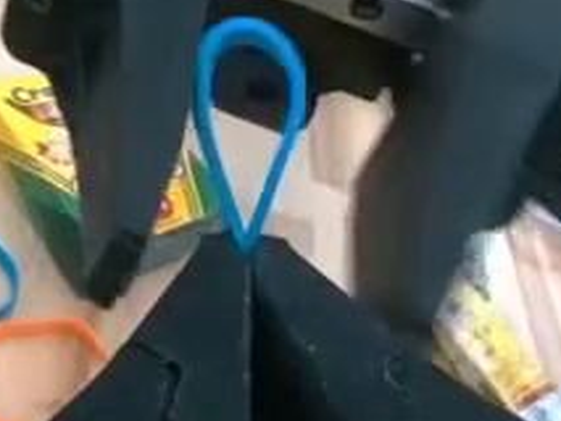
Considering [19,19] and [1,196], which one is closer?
[19,19]

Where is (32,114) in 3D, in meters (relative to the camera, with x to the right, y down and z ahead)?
(-0.103, -0.040, 0.343)

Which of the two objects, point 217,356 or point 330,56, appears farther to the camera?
point 330,56

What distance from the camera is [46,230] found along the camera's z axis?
33.0cm

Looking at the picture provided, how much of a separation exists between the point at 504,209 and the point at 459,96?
1.7cm

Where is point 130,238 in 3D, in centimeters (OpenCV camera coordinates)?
(-1.6, 0.3, 8.9)

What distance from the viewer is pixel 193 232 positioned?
349 millimetres

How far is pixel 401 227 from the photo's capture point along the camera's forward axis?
0.374 ft

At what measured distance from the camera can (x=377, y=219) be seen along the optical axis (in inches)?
5.12

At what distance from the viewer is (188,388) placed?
0.067m

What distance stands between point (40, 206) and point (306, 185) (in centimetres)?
14.8

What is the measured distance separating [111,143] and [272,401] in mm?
35

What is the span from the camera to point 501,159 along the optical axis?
11.6 cm

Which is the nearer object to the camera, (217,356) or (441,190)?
(217,356)

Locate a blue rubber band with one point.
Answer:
[251, 146]

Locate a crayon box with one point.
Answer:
[61, 146]

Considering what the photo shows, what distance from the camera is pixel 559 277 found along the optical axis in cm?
46.7

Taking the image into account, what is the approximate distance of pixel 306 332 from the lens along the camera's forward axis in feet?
0.258

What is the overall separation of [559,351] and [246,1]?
318 millimetres
